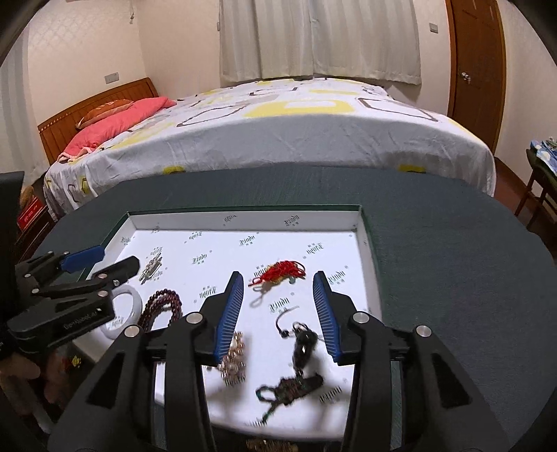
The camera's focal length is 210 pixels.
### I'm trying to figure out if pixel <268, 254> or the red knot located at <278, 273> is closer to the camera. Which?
red knot located at <278, 273>

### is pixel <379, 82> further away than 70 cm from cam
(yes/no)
yes

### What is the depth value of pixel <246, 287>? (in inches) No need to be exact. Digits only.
8

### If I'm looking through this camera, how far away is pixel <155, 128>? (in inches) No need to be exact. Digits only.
26

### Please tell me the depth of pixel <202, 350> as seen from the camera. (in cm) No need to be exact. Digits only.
6

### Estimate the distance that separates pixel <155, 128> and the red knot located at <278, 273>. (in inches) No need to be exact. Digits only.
31

